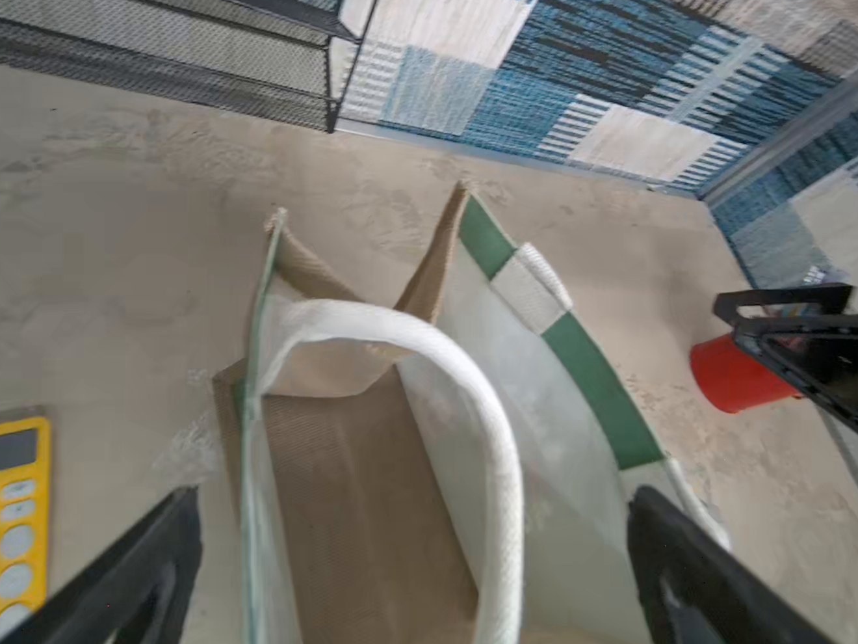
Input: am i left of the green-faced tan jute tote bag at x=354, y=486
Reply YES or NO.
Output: NO
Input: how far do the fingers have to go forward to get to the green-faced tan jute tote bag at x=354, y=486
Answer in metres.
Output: 0.181
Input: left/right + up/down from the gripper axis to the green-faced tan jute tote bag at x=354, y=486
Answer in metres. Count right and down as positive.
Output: -0.052, 0.234
